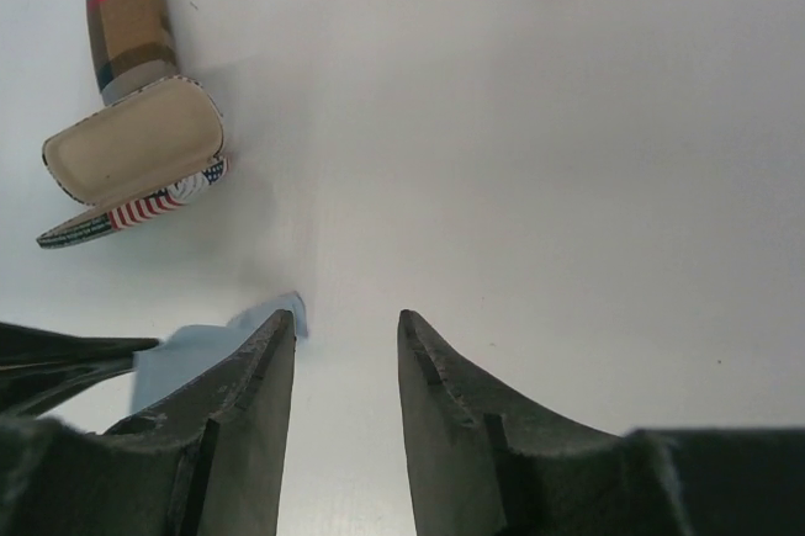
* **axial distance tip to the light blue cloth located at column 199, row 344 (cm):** 4.2
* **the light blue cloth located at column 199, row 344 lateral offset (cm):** 6.8 to the left
